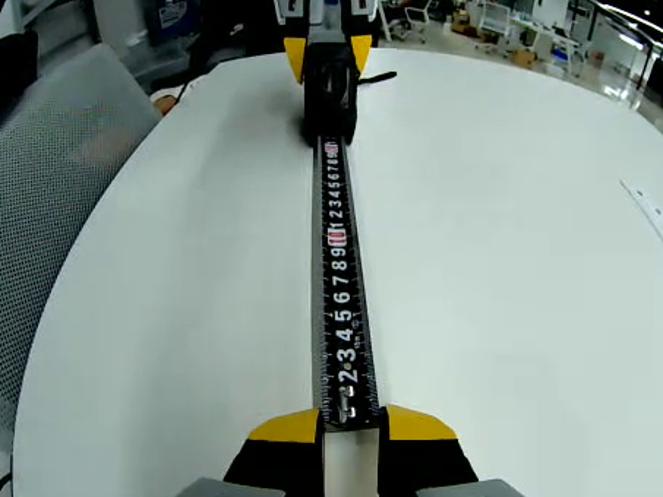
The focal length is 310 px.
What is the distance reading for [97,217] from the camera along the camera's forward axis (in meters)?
0.226

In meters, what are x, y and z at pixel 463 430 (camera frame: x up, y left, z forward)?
(-0.085, -0.060, 0.116)

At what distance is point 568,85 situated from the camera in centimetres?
50.0

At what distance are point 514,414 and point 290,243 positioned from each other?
162mm

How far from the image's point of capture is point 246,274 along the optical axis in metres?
0.179

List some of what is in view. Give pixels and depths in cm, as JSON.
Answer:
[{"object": "case", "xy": [328, 107], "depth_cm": 23.9}]

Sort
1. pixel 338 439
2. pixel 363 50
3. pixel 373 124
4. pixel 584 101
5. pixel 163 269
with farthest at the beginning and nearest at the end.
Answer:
pixel 584 101 → pixel 373 124 → pixel 363 50 → pixel 163 269 → pixel 338 439

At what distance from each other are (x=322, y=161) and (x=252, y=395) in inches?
6.61

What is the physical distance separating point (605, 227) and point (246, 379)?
0.998 feet

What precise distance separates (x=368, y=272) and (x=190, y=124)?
0.293 metres

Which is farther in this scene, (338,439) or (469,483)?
(338,439)

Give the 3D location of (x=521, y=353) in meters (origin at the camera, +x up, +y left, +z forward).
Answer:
(-0.057, -0.102, 0.138)

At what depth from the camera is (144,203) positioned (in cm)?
23.1

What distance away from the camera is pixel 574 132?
317 millimetres

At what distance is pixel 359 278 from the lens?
158mm

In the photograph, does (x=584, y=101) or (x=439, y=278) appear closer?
(x=439, y=278)

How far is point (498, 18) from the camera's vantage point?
313.2 cm

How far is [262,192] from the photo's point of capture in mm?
228
